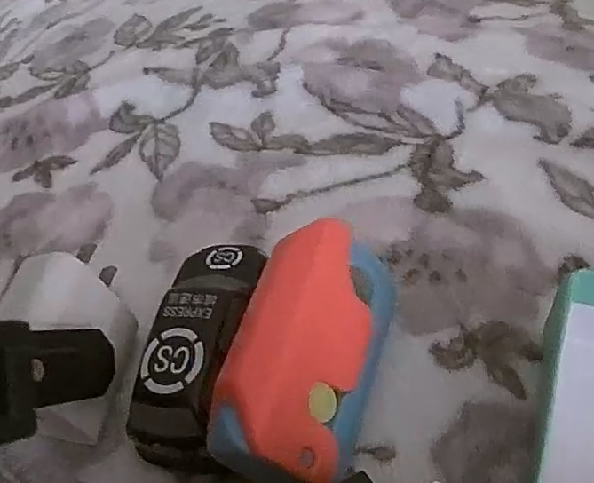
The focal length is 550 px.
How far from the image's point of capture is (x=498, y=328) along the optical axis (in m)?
0.159

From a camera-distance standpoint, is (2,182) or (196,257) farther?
(2,182)

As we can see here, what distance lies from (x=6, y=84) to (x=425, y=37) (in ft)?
0.852

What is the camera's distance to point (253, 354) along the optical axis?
12.1cm

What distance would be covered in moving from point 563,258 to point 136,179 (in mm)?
169

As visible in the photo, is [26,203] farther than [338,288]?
Yes

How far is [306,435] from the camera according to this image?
0.120 m

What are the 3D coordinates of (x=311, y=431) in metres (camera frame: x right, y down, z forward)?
(0.003, 0.044, 0.121)

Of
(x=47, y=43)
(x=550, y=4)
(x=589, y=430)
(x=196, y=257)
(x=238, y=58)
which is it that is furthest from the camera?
(x=47, y=43)

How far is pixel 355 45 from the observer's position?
276mm

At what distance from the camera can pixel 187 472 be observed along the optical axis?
140mm

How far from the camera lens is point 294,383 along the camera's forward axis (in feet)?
0.400

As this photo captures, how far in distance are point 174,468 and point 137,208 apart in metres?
0.110

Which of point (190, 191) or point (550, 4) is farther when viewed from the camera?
point (550, 4)

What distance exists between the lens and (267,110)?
243mm

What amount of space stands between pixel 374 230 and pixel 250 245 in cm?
4.4

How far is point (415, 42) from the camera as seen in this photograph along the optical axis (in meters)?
0.274

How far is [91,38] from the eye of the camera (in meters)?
0.338

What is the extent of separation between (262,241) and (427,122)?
9.0 centimetres

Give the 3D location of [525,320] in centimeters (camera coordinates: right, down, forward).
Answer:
(7.1, 2.2, 16.0)

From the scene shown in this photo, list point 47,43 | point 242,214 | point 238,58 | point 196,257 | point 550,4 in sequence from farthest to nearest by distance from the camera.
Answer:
point 47,43 → point 550,4 → point 238,58 → point 242,214 → point 196,257

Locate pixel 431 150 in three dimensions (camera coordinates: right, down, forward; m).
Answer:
(0.053, -0.038, 0.213)
